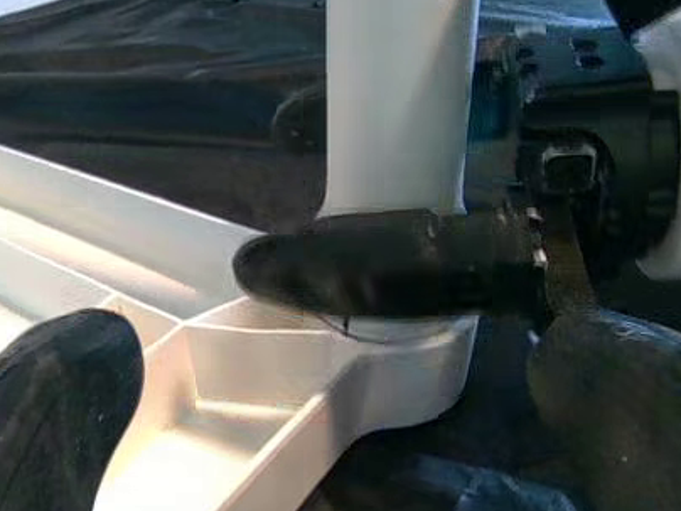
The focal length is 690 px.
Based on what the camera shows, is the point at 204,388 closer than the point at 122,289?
Yes

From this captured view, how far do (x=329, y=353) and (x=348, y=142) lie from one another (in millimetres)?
59

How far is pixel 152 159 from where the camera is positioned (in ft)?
1.169

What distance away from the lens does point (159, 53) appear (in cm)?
49.2

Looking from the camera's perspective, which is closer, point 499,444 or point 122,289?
point 499,444

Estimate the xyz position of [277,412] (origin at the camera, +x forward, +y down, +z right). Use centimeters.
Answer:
(19.7, 4.5, -1.8)

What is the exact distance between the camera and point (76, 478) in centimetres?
7.5

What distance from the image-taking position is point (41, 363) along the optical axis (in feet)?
0.237

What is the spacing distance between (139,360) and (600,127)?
117mm

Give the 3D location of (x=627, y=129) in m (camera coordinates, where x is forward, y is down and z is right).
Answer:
(0.160, -0.028, 0.064)

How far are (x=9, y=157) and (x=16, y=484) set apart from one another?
27.2cm

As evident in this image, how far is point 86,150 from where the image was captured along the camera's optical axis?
37.0 centimetres

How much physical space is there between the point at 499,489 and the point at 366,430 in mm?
40

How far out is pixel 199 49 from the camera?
0.498m

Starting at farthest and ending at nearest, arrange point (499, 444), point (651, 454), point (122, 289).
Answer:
point (122, 289), point (499, 444), point (651, 454)

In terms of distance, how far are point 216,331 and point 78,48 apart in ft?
1.284

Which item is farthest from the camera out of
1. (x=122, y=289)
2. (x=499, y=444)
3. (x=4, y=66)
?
(x=4, y=66)

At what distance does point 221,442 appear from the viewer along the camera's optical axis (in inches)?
7.41

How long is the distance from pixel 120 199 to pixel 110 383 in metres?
0.198

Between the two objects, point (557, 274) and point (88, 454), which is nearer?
point (88, 454)

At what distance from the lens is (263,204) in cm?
30.8

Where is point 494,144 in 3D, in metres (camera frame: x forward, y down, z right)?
(0.194, -0.030, 0.042)

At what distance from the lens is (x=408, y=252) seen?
0.166m
